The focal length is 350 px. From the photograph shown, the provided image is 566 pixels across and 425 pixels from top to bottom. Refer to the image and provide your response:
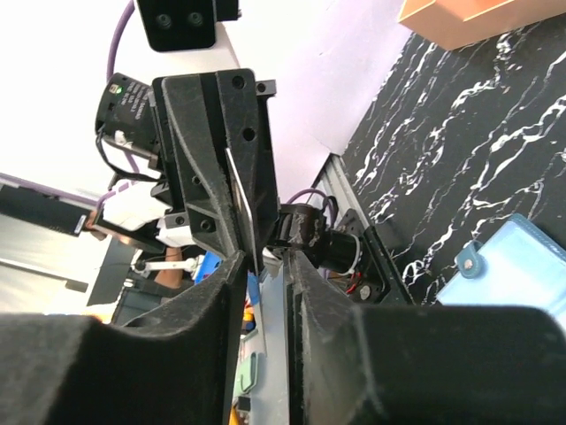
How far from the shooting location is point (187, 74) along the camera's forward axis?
199mm

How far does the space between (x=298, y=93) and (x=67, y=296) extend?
2703mm

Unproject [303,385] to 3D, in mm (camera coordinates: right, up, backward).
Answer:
(4, -33, -67)

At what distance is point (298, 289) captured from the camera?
0.314 ft

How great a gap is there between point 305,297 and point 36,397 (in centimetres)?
6.5

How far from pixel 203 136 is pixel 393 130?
0.44 meters

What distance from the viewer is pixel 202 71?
0.712 feet

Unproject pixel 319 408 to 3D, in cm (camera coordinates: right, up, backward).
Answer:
(0.7, -3.5, -6.3)

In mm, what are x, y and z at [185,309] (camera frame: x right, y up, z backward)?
(-23, -22, -80)

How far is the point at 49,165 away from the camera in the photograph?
725 millimetres

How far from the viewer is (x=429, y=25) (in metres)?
0.44

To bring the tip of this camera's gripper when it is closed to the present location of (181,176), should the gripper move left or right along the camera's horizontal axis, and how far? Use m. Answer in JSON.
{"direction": "left", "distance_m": 0.055}

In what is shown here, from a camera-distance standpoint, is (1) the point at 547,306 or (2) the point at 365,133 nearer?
(1) the point at 547,306

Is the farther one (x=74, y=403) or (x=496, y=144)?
(x=496, y=144)

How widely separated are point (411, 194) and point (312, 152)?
33.4 centimetres

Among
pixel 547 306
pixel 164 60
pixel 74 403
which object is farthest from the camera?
pixel 547 306

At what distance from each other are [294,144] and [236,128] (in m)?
0.56

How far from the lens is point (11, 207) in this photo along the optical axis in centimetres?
83.9

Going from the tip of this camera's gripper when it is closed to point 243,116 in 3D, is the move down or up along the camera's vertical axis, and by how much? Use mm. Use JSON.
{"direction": "up", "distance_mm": 74}

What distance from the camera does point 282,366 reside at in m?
0.67

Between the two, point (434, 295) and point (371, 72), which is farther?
point (371, 72)

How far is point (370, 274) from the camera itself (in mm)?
482

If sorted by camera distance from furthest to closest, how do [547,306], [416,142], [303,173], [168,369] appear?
[303,173] → [416,142] → [547,306] → [168,369]

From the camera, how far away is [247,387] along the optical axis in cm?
76.9

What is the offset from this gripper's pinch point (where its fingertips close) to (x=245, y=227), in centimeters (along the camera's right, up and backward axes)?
(-1.0, 1.1, -1.9)

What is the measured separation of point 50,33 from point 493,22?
2.204 feet

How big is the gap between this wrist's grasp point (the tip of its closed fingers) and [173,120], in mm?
99
